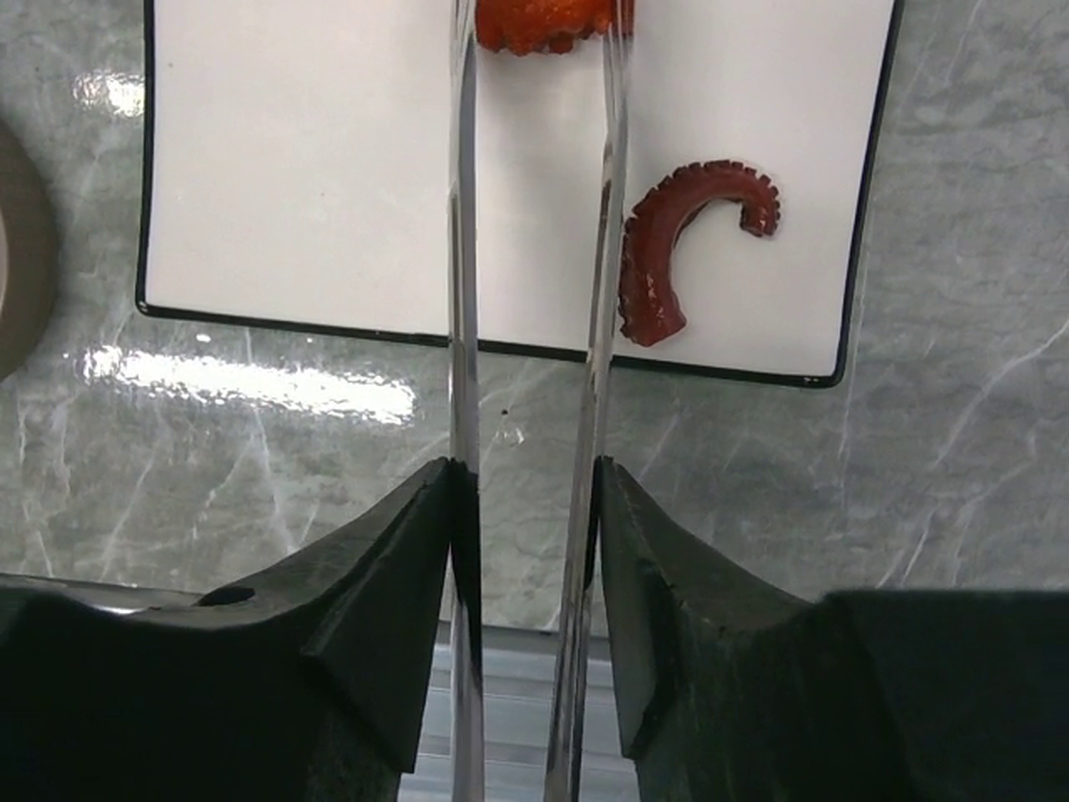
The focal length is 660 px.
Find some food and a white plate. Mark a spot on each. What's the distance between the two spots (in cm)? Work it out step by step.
Food: pixel (510, 29), depth ≈ 18.0 cm
White plate: pixel (303, 112), depth ≈ 19.2 cm
Gap in the image plane ≈ 6.4 cm
Depth gap = 19.2 - 18.0 = 1.2 cm
Straight-line distance = sqrt(gap in the image plane^2 + depth gap^2) = sqrt(6.4^2 + 1.2^2) = 6.5 cm
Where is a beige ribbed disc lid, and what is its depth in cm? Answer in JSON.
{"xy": [27, 221], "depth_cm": 20.3}
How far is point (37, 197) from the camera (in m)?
0.21
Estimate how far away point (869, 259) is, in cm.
21.6
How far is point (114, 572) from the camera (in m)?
0.24
